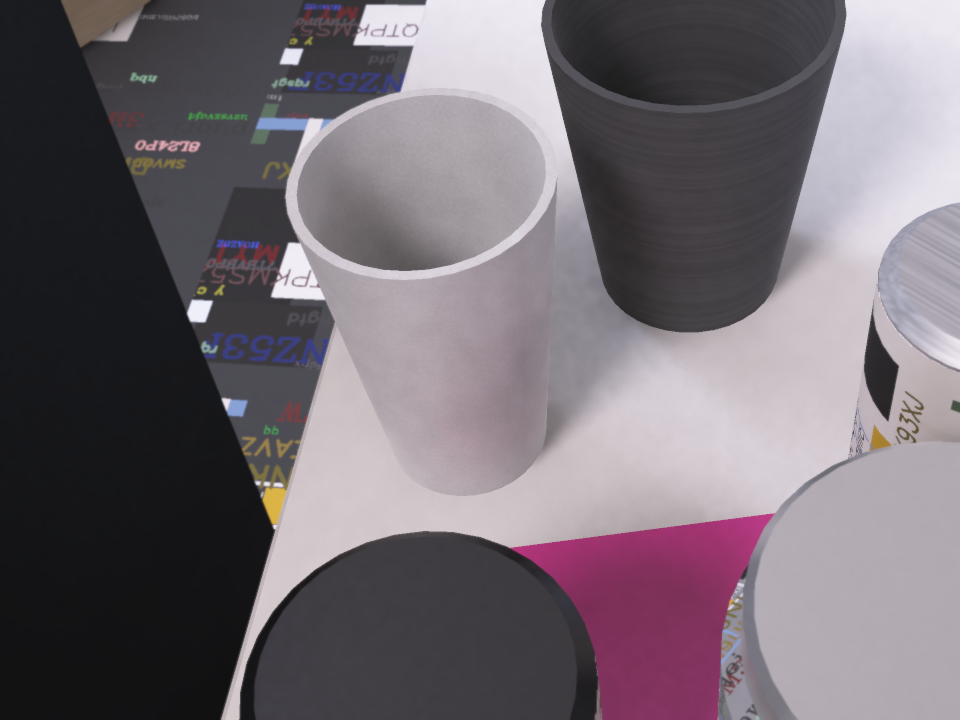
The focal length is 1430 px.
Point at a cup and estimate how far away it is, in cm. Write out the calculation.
Position in the image: (446, 324)
Endpoints: (319, 286), (551, 296)
Size in the image = sqrt((551 - 319)^2 + (296 - 286)^2) = 232 px
Actual size: about 6.5 cm
Distance from the camera = focal length * actual size / size in the image = 1430 * 6.5 / 232 = 40.1 cm
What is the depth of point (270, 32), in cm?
162.9
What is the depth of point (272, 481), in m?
1.231
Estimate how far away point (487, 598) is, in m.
0.299
